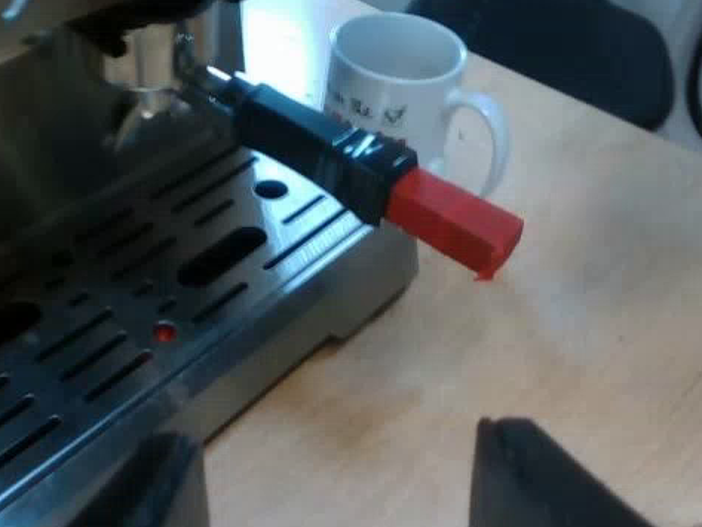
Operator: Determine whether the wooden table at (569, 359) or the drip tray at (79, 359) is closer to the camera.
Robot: the drip tray
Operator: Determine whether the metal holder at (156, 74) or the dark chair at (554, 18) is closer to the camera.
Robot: the metal holder
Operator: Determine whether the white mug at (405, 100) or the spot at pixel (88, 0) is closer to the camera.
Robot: the spot at pixel (88, 0)
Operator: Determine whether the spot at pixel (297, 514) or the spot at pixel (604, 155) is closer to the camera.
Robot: the spot at pixel (297, 514)
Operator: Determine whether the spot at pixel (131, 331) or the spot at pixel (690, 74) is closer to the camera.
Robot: the spot at pixel (131, 331)
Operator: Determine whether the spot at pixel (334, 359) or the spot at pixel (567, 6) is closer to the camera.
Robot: the spot at pixel (334, 359)
